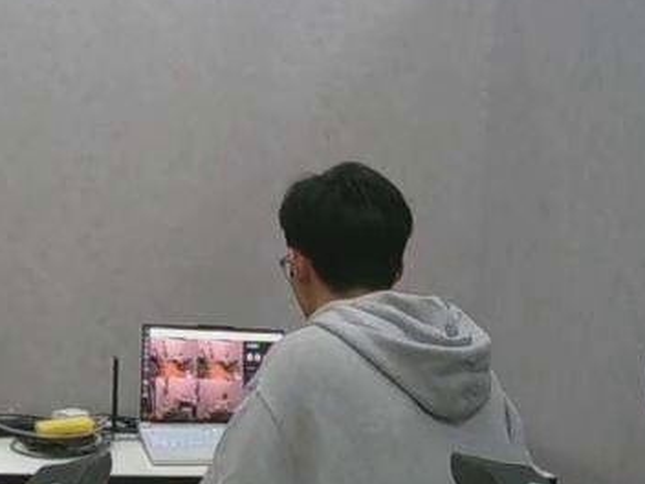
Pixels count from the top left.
As far as I can tell, pixel column 50, row 385 is 1.72 meters from the camera.
The range from the camera to pixel column 314, row 114 is 1.94 meters.
Measured in 3D, the distance from pixel column 490, row 228 to pixel column 376, row 11 is 0.66 meters.
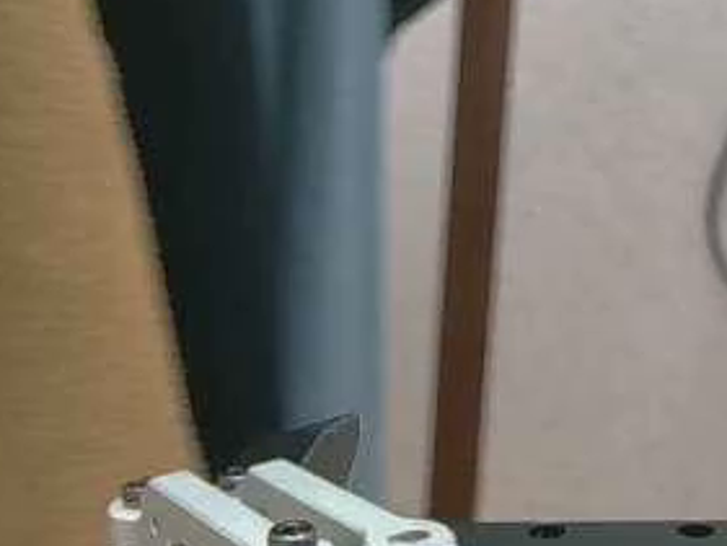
As far as I can tell, pixel column 97, row 265 is 0.24 meters from the camera.
The range from the camera to the post at column 485, row 84 is 0.88 meters.
Measured in 3D, the distance from pixel column 487, row 135 to the post at column 485, row 84 is 0.05 meters.
